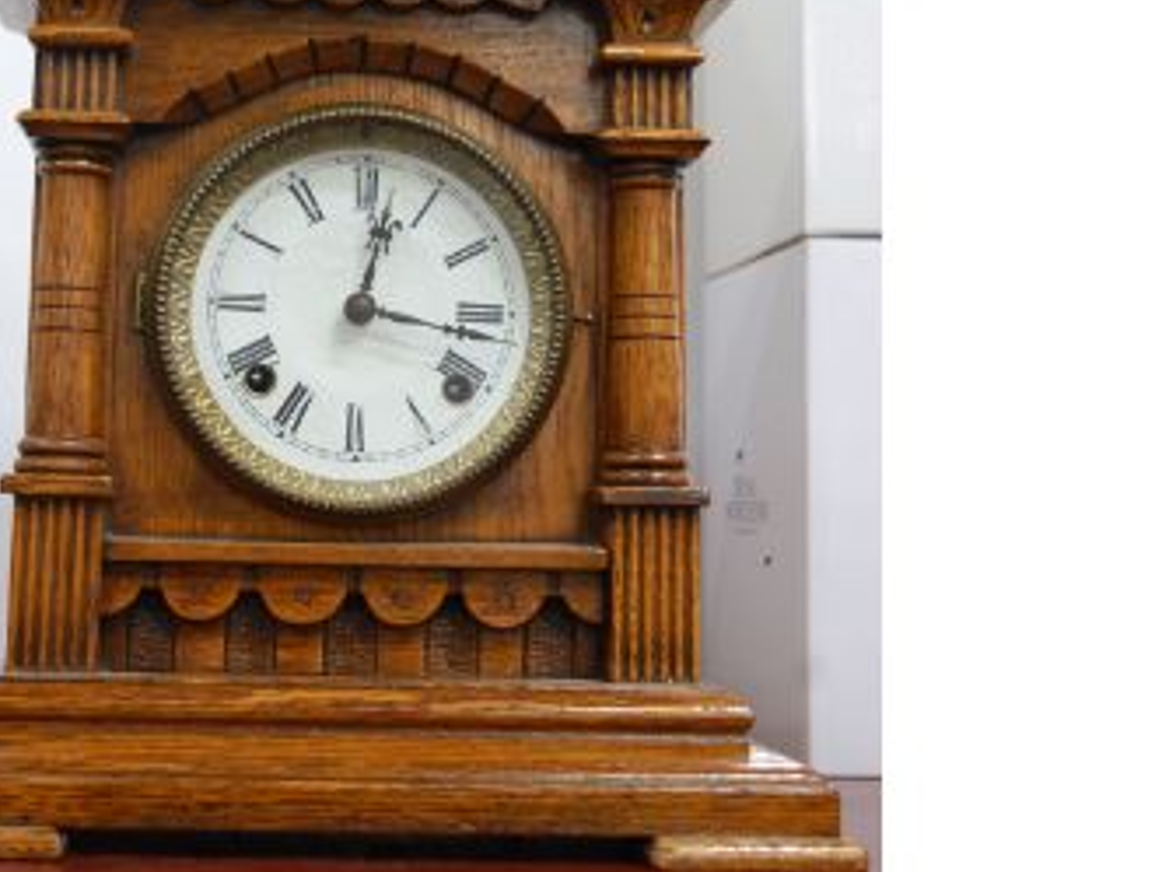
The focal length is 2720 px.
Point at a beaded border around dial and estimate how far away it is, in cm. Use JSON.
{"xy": [274, 159], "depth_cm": 107.3}
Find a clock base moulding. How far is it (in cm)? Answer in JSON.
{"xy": [351, 768], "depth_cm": 99.8}
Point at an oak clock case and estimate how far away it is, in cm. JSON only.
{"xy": [355, 295], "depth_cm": 106.2}
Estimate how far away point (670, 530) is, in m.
1.050
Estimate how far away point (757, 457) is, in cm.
128.8
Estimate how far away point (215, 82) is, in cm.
107.3
